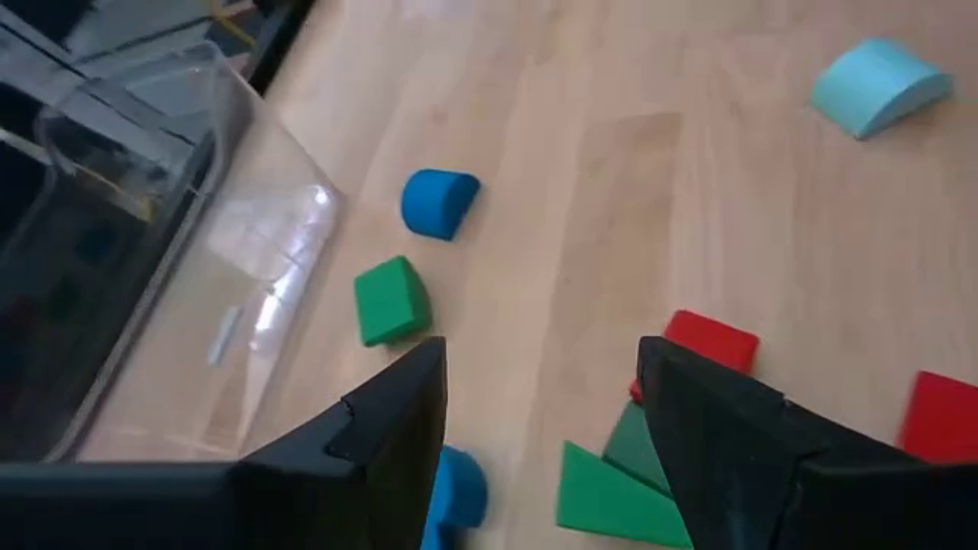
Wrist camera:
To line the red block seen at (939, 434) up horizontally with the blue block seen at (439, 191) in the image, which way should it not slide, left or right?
Right
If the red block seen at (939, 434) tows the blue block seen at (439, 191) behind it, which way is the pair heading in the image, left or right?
Right
